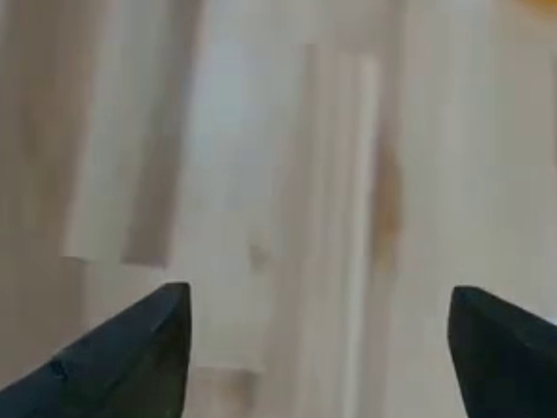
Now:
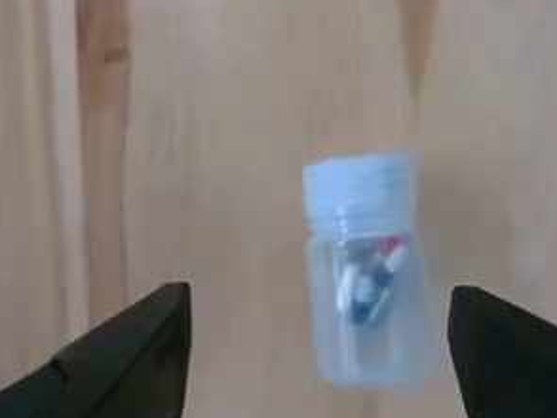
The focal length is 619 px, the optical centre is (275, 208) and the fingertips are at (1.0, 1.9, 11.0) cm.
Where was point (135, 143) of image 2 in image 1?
[399, 288]
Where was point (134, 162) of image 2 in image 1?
[396, 301]
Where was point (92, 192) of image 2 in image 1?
[368, 318]
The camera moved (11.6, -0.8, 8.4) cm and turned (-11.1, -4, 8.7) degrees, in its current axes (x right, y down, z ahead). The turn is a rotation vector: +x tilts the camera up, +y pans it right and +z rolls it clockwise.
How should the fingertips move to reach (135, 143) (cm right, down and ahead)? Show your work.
Match in image 1: (399, 288)
Lens distortion: small
With the camera's turn undone = (399, 288) rotated by (11.1, 4, -8.7) degrees = (446, 145)
Shift in x = 446 - 135 = 311 px
Pixels from centre = 446 - 275 = 171 px
Depth = (focal length * move right - pixels from centre * move ahead) / shift = (619 * 11.6 - 171 * 8.4) / 311 = (7180.4 - 1436.4) / 311 = 5744 / 311 = 18.5 cm
Right of the camera = (x - centre x) * depth / focal length = (135 - 275) * 18.5 / 619 = -4.2 cm
Down from the camera = (y - centre y) * depth / focal length = (143 - 208) * 18.5 / 619 = -1.9 cm
Offset = (right, down, depth) - fingertips = (-4.2, -1.9, 18.5) - (1.0, 1.9, 11.0) = (-5.2, -3.8, 7.5) cm
Between the fingers? no
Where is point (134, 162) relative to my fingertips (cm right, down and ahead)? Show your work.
Match in image 1: (396, 301)
Lens distortion: small
With the camera's turn undone = (396, 301) rotated by (11.1, 4, -8.7) degrees = (444, 158)
Shift in x = 444 - 134 = 310 px
Pixels from centre = 444 - 275 = 169 px
Depth = (focal length * move right - pixels from centre * move ahead) / shift = (619 * 11.6 - 169 * 8.4) / 310 = (7180.4 - 1419.6) / 310 = 5760.8 / 310 = 18.6 cm
Right of the camera = (x - centre x) * depth / focal length = (134 - 275) * 18.6 / 619 = -4.2 cm
Down from the camera = (y - centre y) * depth / focal length = (162 - 208) * 18.6 / 619 = -1.4 cm
Offset = (right, down, depth) - fingertips = (-4.2, -1.4, 18.6) - (1.0, 1.9, 11.0) = (-5.2, -3.3, 7.6) cm
Between the fingers? no
